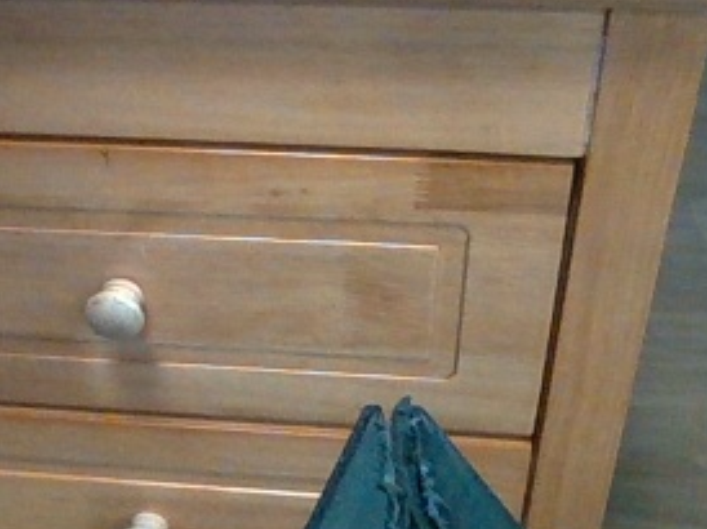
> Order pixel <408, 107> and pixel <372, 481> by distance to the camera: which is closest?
Pixel <372, 481>.
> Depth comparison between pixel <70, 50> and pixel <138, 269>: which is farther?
Pixel <138, 269>.
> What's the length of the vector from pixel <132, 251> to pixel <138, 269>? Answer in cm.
0.9 cm.
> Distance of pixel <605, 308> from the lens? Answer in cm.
43.2 cm.
